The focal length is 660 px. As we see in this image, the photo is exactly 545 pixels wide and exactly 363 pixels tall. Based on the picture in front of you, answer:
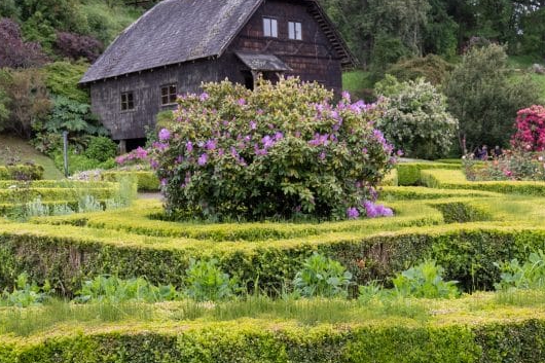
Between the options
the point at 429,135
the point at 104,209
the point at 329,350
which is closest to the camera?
the point at 329,350

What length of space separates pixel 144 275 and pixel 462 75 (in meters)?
24.2

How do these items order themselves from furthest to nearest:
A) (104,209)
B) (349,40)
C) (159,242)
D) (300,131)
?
(349,40) > (104,209) > (300,131) > (159,242)

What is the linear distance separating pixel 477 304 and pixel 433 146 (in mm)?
21828

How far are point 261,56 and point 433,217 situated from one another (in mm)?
18519

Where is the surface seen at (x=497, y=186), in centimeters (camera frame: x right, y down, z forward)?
(415, 10, 1200)

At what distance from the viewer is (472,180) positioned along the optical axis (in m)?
14.0

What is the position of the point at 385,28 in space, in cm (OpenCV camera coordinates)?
(708, -961, 4097)

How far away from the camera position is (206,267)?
5.31 m

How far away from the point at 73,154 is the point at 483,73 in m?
17.6

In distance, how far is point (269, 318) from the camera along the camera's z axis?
151 inches

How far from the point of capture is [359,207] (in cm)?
850

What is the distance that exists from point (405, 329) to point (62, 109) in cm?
2791

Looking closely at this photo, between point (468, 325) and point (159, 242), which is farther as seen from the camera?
point (159, 242)

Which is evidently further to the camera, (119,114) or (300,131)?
(119,114)

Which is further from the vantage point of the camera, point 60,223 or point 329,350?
point 60,223

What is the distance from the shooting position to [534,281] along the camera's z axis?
16.6ft

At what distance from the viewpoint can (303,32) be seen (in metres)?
26.8

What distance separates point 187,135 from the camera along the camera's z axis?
8414mm

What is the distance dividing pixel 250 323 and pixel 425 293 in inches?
62.8

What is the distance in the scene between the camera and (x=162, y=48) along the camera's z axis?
27.2 meters

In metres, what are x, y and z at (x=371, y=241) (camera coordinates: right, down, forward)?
(0.98, 0.59, 6.53)

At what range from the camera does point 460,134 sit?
1092 inches
